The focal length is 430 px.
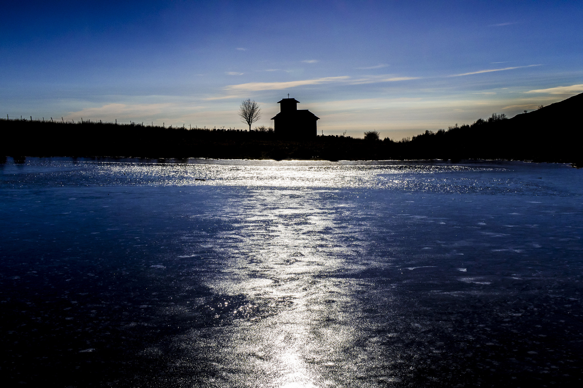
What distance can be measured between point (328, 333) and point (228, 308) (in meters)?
1.05

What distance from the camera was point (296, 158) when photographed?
113ft

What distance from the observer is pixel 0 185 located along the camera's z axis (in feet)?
47.3

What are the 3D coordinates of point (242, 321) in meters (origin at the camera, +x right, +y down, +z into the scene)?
(-0.43, 1.11, 3.73)

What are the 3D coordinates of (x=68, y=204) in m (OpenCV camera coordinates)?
(-5.41, 0.25, 10.47)

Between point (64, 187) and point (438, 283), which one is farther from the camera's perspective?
point (64, 187)

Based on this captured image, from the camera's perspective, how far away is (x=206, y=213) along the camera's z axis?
927cm

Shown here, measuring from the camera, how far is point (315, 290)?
177 inches

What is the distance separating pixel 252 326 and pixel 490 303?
2.32 metres

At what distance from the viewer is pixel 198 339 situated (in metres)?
3.42

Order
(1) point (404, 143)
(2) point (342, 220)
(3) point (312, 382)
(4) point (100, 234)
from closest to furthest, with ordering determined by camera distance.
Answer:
(3) point (312, 382) < (4) point (100, 234) < (2) point (342, 220) < (1) point (404, 143)

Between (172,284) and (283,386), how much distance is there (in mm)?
2385

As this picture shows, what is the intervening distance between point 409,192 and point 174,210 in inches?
277

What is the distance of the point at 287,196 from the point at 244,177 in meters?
6.53

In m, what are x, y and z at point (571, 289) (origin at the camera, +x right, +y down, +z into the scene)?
(2.91, 1.00, 4.49)

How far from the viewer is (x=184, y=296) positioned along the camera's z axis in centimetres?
437

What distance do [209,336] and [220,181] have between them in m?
13.4

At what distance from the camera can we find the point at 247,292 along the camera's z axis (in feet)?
14.6

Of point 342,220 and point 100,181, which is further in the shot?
point 100,181

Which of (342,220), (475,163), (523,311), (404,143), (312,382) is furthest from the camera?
(404,143)

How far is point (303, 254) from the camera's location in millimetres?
5949

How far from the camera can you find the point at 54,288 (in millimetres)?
4578

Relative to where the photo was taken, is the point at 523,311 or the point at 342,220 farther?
the point at 342,220
